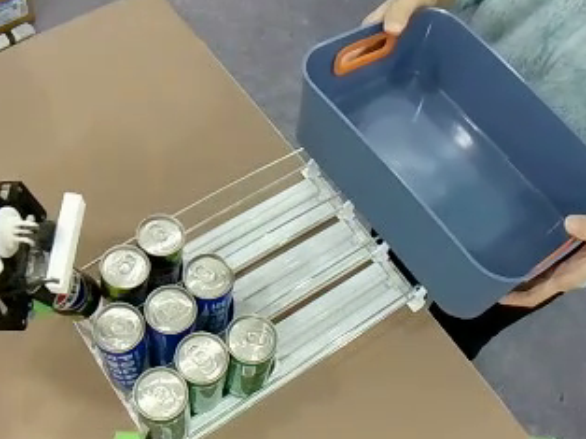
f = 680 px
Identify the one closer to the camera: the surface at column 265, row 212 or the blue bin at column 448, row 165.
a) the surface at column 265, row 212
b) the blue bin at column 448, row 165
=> b
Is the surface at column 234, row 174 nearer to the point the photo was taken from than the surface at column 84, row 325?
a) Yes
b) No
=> b
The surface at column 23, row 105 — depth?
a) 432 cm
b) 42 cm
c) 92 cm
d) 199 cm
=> c
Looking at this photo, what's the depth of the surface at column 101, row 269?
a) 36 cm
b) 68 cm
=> b
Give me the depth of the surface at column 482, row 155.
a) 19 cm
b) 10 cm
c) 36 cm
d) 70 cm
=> d
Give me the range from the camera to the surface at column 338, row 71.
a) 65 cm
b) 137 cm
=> a
